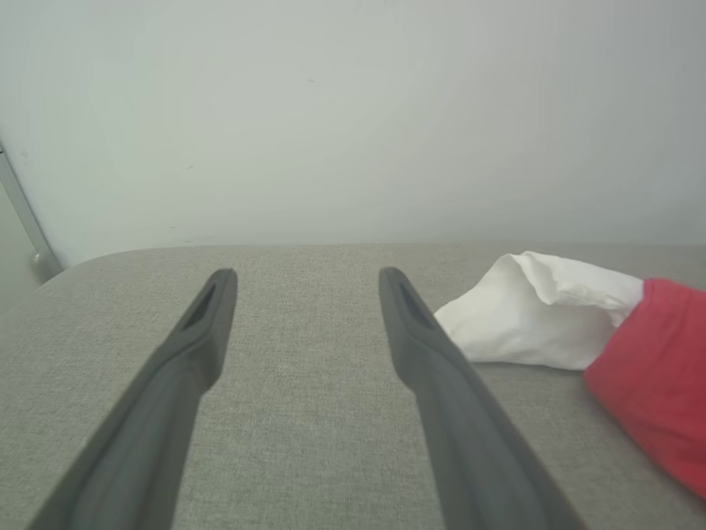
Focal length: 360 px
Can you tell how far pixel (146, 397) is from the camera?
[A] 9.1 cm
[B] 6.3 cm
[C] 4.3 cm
[B]
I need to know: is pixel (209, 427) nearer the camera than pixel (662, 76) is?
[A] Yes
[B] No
[A]
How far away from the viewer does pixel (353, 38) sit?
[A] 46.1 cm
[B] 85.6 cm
[A]
